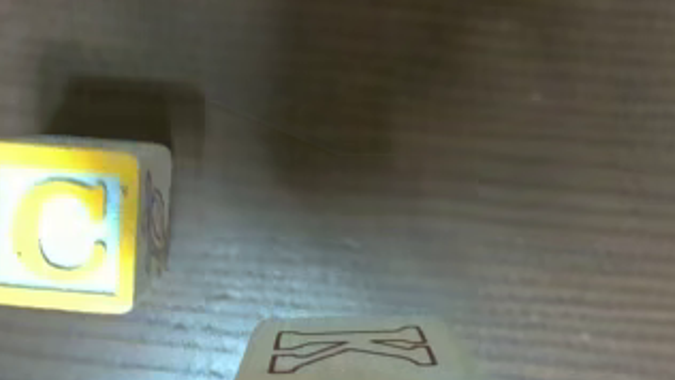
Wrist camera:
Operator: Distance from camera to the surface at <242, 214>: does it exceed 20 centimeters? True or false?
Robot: false
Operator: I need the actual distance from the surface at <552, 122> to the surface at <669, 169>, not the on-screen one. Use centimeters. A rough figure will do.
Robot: Roughly 3 centimeters in a straight line.
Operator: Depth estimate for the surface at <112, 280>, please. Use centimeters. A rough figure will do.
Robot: That's 13 centimeters.
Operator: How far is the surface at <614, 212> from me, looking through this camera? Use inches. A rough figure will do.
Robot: The depth is 6 inches.
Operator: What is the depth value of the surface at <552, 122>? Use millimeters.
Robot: Maybe 159 millimeters.
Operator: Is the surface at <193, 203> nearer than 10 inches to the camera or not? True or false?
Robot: true
